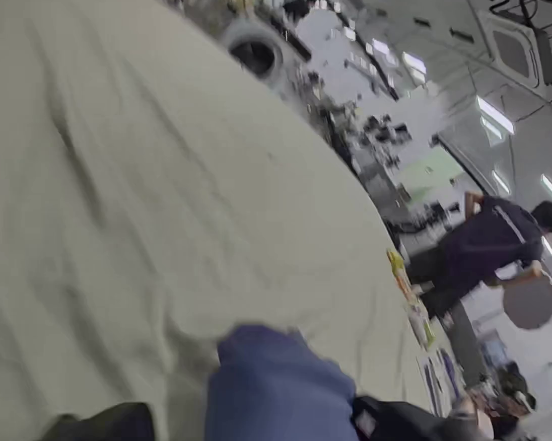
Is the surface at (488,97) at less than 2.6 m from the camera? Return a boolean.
false
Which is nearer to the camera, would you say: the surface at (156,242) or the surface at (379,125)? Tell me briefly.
Should be the surface at (156,242).
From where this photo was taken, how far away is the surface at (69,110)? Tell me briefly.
Close to 0.177 m.
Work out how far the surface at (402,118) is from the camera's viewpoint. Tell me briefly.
6.692 m.
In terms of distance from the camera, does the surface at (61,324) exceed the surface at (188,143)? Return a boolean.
false
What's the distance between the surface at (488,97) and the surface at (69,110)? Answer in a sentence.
The distance is about 9.099 m.
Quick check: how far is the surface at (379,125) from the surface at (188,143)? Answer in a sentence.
It comes to 5.802 m.
